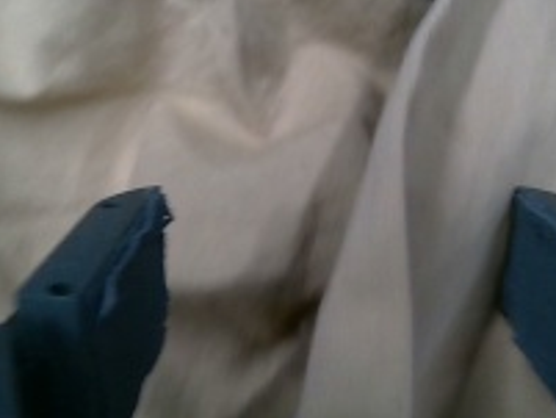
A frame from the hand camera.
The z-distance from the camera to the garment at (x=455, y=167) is 10.9 centimeters.
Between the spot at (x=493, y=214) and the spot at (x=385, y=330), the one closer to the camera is the spot at (x=385, y=330).
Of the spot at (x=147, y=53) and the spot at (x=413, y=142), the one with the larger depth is the spot at (x=147, y=53).
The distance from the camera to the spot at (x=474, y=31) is 11.4 centimeters.
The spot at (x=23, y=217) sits 12.8 centimeters from the camera.
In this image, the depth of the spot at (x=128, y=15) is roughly 14.1 centimeters.
